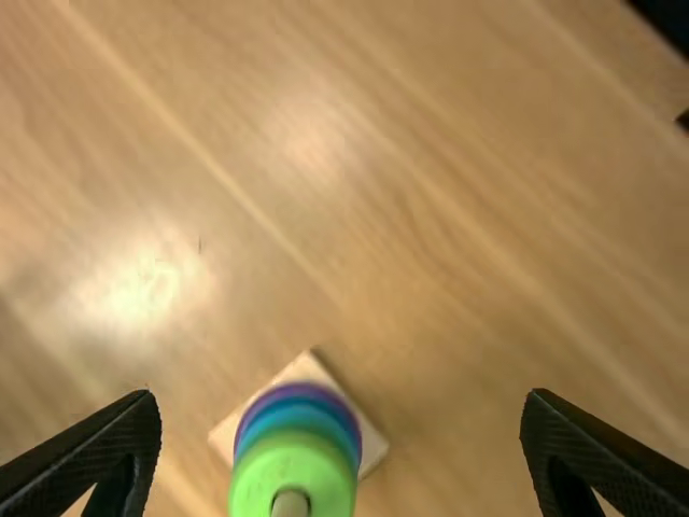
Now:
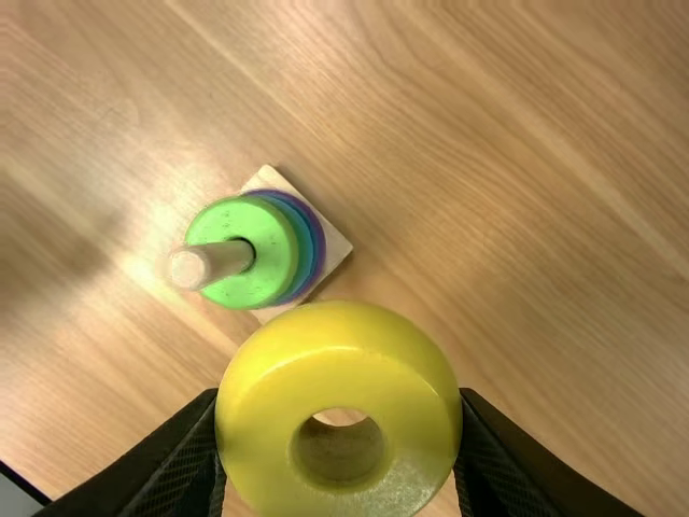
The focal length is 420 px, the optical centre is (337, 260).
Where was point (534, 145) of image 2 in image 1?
[575, 348]
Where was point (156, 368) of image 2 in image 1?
out of view
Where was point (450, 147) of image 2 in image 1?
[491, 343]
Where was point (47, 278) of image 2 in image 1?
hidden
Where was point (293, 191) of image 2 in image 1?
[330, 383]
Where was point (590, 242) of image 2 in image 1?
hidden
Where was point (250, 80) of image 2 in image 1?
[296, 259]
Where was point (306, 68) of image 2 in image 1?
[353, 253]
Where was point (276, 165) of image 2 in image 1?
[311, 347]
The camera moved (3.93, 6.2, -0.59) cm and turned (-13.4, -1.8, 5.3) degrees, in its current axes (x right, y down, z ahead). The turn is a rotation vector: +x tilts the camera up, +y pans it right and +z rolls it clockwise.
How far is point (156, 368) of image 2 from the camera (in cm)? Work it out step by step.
Match in image 1: out of view, so can't triangulate
Depth ≈ 31.4 cm
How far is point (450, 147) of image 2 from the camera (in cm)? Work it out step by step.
Match in image 1: (491, 343)
Lens distortion: small
Corrected for the turn = (491, 343) rotated by (13.4, 1.8, -5.3) degrees = (506, 229)
Shift in y = 229 - 147 = 82 px
Pixels from centre = 229 - 260 = -31 px
Depth = (focal length × move down - pixels from centre × move ahead) / shift = (420 × 6.2 - (-31) × (-0.59)) / 82 = (2604 - 18.29) / 82 = 2585.71 / 82 = 31.5 cm
